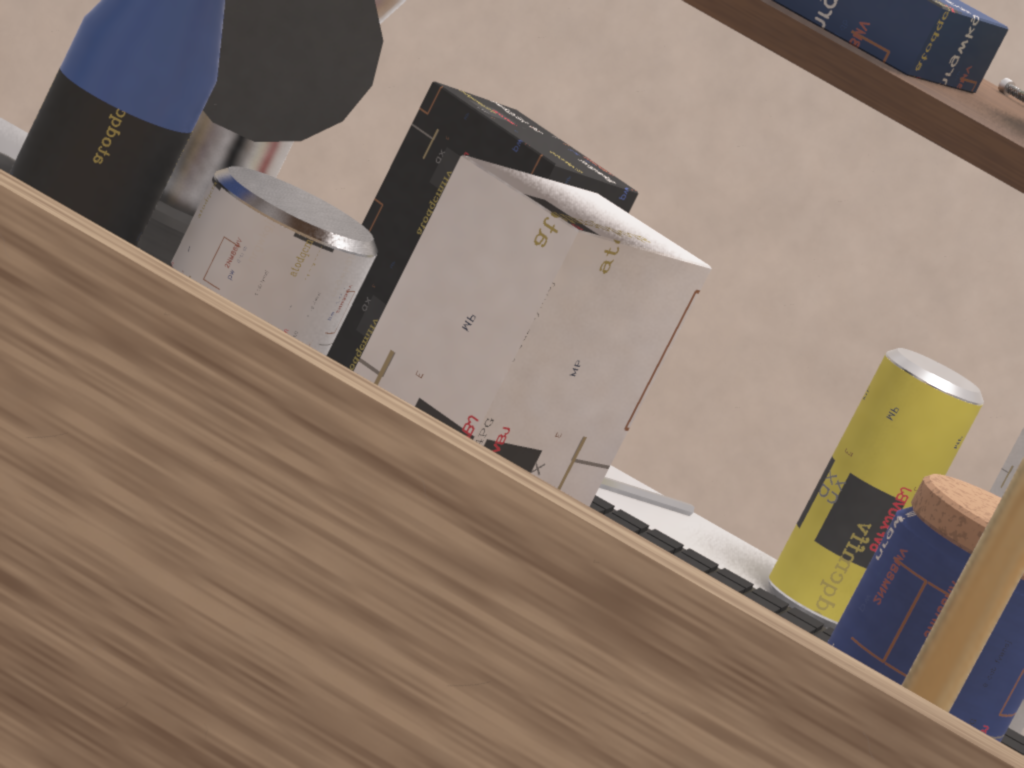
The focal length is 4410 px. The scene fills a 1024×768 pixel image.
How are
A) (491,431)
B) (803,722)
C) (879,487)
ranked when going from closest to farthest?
(803,722) < (491,431) < (879,487)

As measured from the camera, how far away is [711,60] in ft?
15.193

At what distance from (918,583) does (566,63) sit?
290.4 cm

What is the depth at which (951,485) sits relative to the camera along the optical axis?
183.6 centimetres

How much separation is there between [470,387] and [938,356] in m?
2.875

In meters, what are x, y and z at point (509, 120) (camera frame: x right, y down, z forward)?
(-0.001, -0.121, 2.021)

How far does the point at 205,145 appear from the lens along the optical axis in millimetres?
2149

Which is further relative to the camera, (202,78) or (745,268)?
(745,268)

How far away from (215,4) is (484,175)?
5.31 inches

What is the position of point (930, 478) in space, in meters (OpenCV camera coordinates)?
(0.173, 0.039, 1.828)

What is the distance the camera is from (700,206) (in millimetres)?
4644

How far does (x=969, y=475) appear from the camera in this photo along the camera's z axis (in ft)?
15.042

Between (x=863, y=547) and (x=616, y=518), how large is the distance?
13.9 cm

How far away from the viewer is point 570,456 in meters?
1.794

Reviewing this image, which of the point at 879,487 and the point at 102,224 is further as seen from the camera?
the point at 879,487

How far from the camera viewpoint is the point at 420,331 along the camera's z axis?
176.6cm

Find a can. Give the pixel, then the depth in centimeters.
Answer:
[873, 479], 212.3 centimeters

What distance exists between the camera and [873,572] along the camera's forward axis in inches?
71.88
